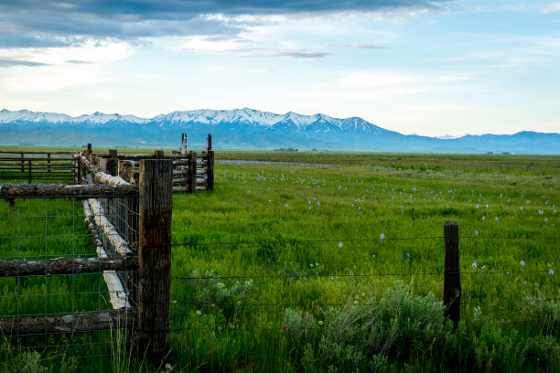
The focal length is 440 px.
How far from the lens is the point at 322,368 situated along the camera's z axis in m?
4.24

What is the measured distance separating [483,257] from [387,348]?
543cm

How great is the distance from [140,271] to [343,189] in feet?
63.4

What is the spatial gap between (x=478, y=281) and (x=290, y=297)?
10.8 ft

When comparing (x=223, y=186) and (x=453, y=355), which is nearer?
(x=453, y=355)

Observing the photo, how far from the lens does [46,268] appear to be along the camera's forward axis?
13.2 feet

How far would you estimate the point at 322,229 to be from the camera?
11727mm

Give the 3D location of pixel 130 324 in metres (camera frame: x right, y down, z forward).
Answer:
(-1.45, 1.34, 4.29)

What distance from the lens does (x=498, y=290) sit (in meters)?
7.02

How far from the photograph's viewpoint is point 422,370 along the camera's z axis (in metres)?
4.34

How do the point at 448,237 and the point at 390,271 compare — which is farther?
the point at 390,271

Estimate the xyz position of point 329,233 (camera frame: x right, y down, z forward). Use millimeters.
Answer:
(1260, 1191, 11172)

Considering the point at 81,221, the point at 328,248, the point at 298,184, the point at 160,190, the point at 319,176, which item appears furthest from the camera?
the point at 319,176

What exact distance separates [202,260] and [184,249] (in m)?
1.13

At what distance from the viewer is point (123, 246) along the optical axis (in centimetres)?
471

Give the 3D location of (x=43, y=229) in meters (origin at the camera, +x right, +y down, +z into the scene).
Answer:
(-5.97, 1.10, 11.16)

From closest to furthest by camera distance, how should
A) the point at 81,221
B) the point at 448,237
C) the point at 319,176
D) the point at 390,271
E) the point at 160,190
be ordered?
the point at 160,190
the point at 448,237
the point at 390,271
the point at 81,221
the point at 319,176

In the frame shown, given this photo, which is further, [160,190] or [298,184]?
[298,184]

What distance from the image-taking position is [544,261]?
900 centimetres

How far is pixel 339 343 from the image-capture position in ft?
15.0

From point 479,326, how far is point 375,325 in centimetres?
144

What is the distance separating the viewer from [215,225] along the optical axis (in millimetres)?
12031

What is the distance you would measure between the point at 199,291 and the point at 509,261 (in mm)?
6151
